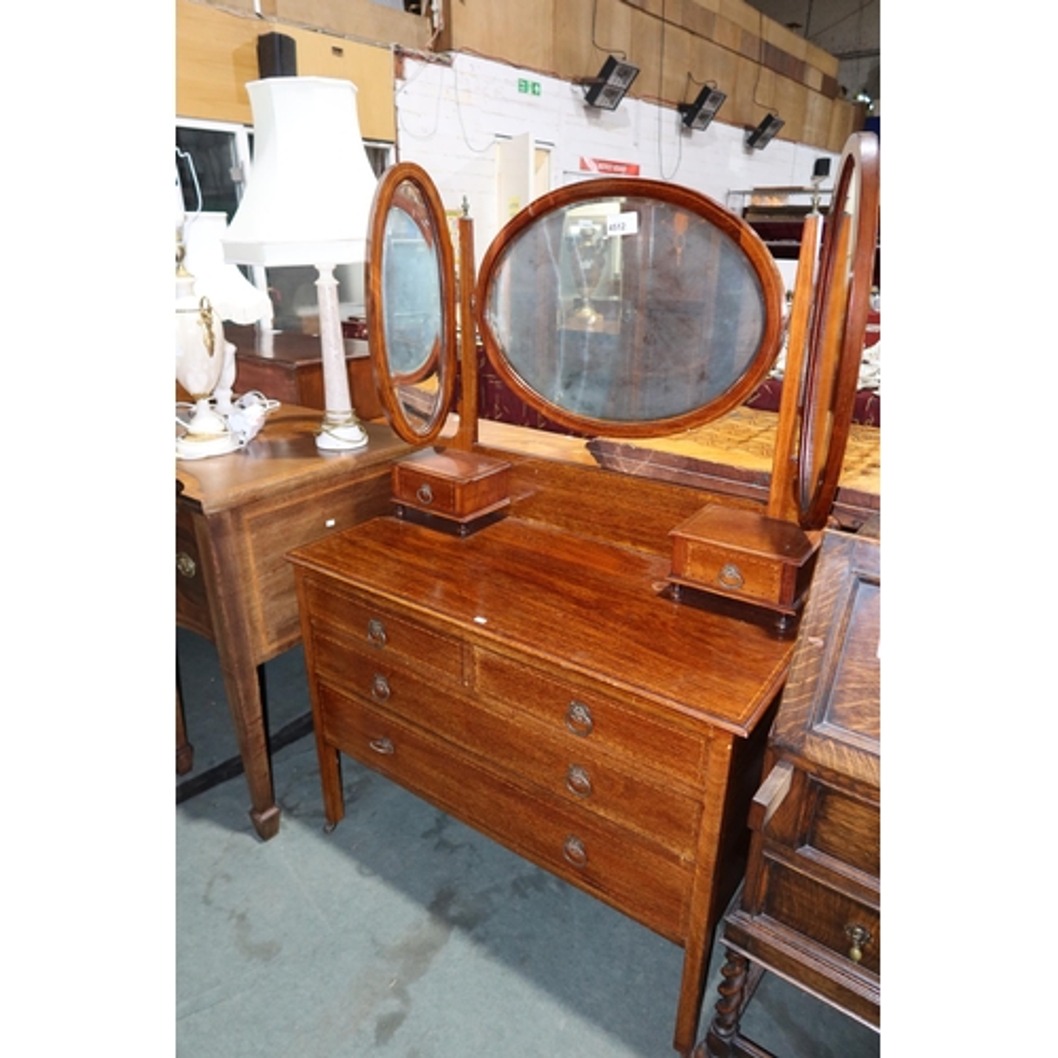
Query: What distance is the table lamp at <309, 212> from the camera at in feet?
Result: It's roughly 6.1 feet from the lens.
Query: What distance is the drawer with brass handle at <523, 748> from the camera at in feet?
Result: It's roughly 5.3 feet from the lens.
Query: What distance is the oval mirror at <836, 329> from the camera at in feet?
Result: It's roughly 4.4 feet from the lens.
Query: What distance is the sideboard from the camera at in feet?
Result: It's roughly 6.1 feet from the lens.
